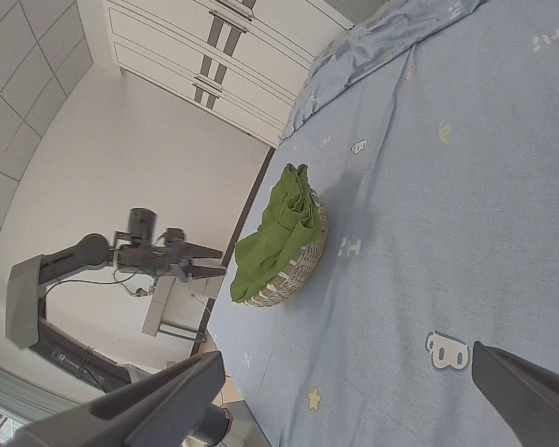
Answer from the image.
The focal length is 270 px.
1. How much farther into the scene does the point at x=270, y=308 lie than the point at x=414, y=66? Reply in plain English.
It's 149 mm farther away.
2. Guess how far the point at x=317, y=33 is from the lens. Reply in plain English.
1194 mm, roughly.
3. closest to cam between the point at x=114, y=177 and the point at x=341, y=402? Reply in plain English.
That would be the point at x=341, y=402.
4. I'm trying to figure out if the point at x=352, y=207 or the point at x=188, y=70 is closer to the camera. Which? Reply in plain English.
It looks like the point at x=352, y=207 is nearer.
